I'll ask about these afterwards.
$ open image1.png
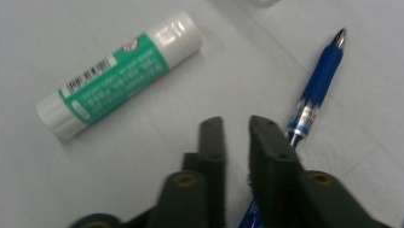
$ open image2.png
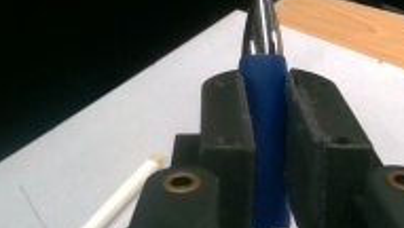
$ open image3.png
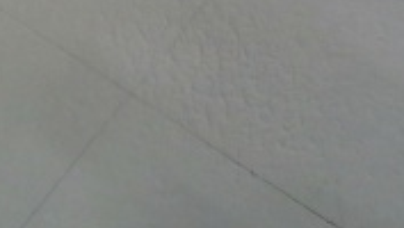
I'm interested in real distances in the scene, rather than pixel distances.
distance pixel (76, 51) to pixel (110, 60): 0.016 metres.
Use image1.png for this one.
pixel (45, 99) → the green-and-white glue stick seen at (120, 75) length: 0.042 metres.
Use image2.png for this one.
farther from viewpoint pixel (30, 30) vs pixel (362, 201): Pixel (30, 30).
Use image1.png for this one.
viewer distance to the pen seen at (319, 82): 0.144 metres.
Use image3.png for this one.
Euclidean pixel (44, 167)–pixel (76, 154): 0.013 metres.
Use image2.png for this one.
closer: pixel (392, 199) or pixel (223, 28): Pixel (392, 199).
